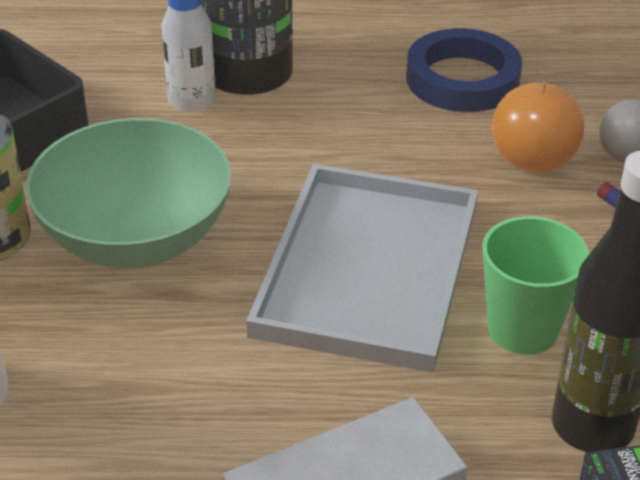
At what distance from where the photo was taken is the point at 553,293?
2.959ft

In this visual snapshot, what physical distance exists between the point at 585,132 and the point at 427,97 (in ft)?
0.49

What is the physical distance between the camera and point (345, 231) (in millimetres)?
1057

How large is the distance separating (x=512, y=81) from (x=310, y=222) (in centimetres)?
26.4

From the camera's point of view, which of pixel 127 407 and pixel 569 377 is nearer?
pixel 569 377

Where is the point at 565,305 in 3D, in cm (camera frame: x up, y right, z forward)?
(-4.8, 17.8, 92.3)

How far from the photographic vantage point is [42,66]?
1.17 meters

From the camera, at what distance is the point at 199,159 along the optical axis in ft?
3.51

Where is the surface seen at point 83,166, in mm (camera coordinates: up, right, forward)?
(62, -200, 1075)

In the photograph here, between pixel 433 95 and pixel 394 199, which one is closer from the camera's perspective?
pixel 394 199

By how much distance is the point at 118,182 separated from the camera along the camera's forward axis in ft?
3.57

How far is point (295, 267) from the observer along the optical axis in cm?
102.4

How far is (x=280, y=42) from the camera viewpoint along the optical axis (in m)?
1.19

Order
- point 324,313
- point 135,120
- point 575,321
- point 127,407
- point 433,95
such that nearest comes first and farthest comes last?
point 575,321 → point 127,407 → point 324,313 → point 135,120 → point 433,95

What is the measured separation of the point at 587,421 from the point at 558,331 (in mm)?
101

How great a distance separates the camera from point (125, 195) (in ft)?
3.56

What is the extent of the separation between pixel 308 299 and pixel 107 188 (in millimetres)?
213
